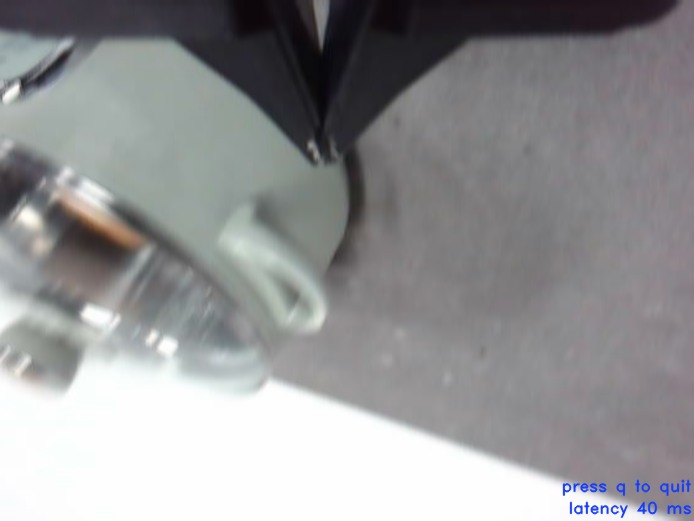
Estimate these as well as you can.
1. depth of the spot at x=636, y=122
10.7 inches
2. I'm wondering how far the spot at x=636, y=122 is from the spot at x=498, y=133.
2.6 inches
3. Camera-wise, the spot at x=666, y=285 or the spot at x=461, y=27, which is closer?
The spot at x=461, y=27
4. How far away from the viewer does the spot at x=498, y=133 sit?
12.1 inches
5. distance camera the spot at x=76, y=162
8.9 inches
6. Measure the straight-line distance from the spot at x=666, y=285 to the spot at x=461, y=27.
14.0 inches
